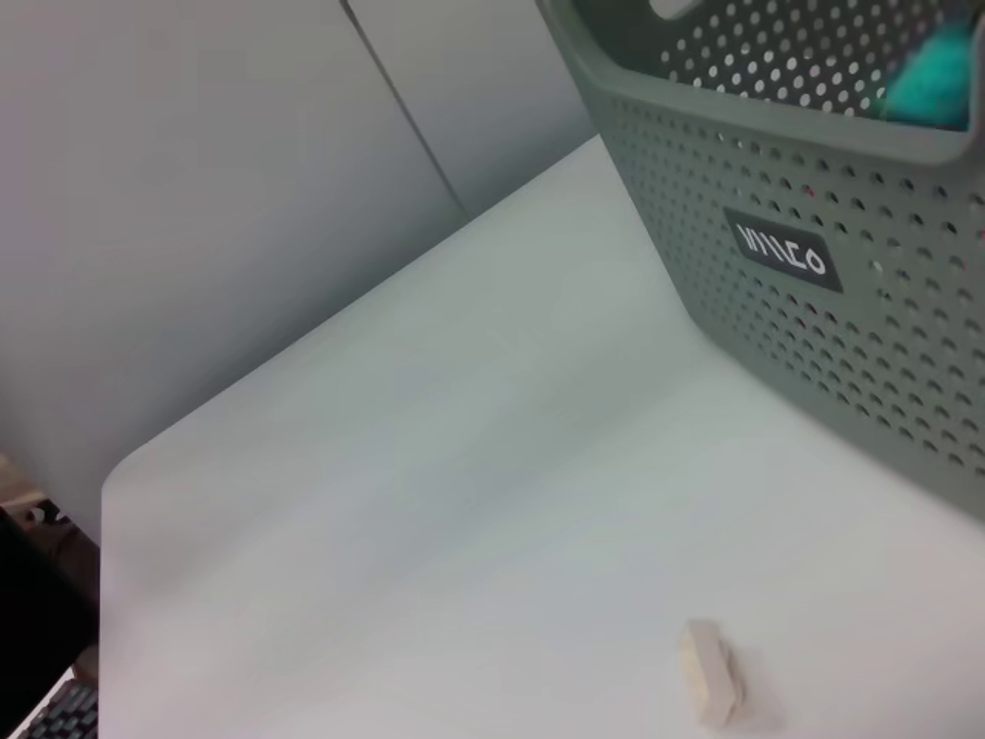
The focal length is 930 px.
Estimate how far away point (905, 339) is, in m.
0.272
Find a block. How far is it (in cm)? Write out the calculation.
Position in the image: (711, 673)
Edge pixels: (687, 680), (732, 665)
Apparent size = √((732 − 687)² + (680 − 665)²) = 47 px
Real size ≈ 1.6 cm
Depth = focal length × real size / apparent size = 930 × 1.6 / 47 = 31.7 cm
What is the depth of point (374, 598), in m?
0.440
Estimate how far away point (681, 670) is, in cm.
32.8
